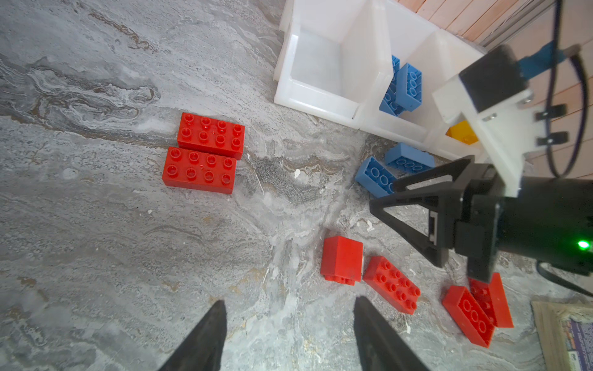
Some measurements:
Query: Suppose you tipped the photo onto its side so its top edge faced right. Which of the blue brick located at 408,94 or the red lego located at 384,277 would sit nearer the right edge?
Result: The blue brick
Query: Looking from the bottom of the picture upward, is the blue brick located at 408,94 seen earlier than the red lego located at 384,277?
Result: No
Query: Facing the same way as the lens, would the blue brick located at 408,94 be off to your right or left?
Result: Right
